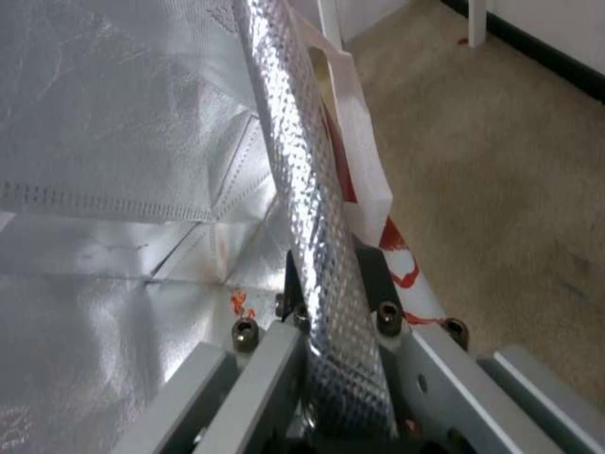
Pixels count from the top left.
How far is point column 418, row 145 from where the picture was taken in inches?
37.8 in.
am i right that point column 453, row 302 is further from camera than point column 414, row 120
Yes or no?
No.
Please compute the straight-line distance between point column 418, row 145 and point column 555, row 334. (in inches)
20.7 in.
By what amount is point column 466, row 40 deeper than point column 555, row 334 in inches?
20.4 in.
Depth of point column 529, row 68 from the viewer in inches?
37.0 in.
